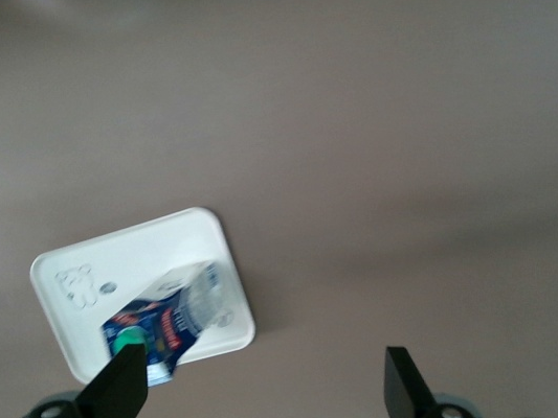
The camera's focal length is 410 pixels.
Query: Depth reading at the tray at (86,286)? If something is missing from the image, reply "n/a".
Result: I'd estimate 63.1 cm.
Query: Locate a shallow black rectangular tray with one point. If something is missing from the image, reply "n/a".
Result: n/a
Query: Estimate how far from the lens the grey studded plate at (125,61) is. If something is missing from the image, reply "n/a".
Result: n/a
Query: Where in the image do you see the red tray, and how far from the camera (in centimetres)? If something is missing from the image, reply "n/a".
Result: n/a
